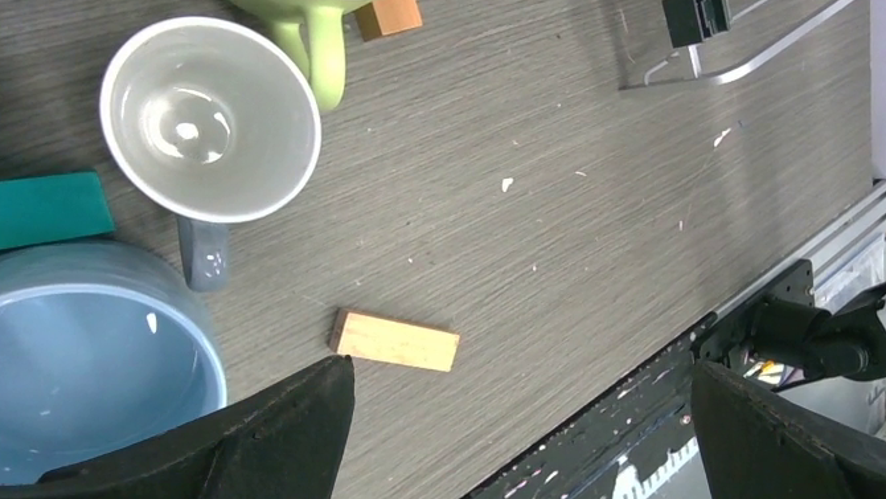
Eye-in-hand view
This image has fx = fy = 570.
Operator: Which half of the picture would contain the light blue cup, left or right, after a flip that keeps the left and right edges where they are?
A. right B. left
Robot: B. left
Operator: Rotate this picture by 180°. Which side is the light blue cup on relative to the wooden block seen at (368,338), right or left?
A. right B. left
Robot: A. right
